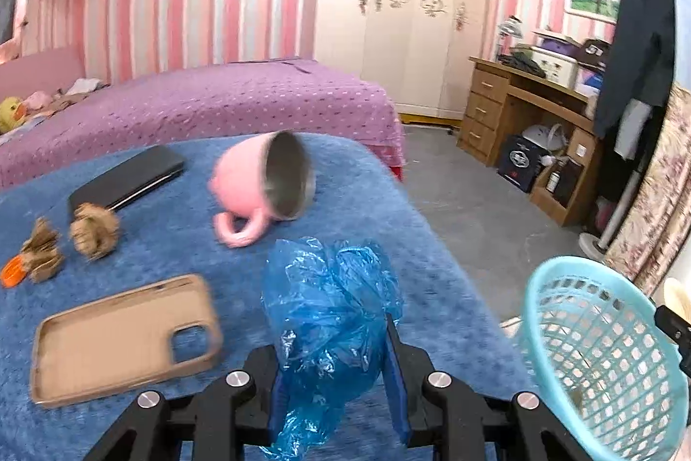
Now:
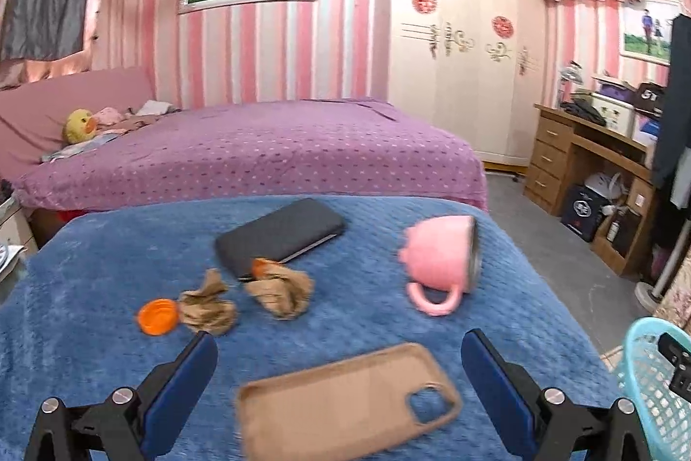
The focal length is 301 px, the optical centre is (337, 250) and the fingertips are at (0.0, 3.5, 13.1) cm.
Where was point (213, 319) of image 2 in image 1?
[40, 264]
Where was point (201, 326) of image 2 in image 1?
[30, 272]
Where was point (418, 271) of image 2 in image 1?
[224, 199]
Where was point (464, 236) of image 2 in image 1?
[260, 148]
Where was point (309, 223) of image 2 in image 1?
[149, 167]
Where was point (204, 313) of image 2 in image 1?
[34, 260]
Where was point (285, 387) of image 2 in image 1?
[74, 321]
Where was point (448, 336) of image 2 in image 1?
[242, 268]
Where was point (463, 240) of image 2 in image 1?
[257, 156]
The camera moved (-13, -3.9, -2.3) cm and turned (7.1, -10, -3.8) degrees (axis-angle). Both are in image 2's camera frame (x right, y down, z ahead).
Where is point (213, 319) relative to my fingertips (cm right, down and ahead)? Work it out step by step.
Same point in image 1: (40, 264)
Lens distortion: too large to triangulate
Depth by eye ≈ 23.7 cm
Right of the camera ≈ -10.6 cm
Down from the camera ≈ 5.9 cm
From the fingertips = (right, down, depth) − fingertips = (-10.6, 5.9, 23.7) − (0.0, 3.5, 13.1) = (-10.6, 2.4, 10.6) cm
Would closing now pinch that exact spot? no
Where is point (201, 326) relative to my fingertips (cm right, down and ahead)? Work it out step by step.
Same point in image 1: (30, 272)
Lens distortion: too large to triangulate
Depth by eye ≈ 22.9 cm
Right of the camera ≈ -11.4 cm
Down from the camera ≈ 6.4 cm
From the fingertips = (right, down, depth) − fingertips = (-11.4, 6.4, 22.9) − (0.0, 3.5, 13.1) = (-11.4, 2.9, 9.8) cm
Would closing now pinch that exact spot? no
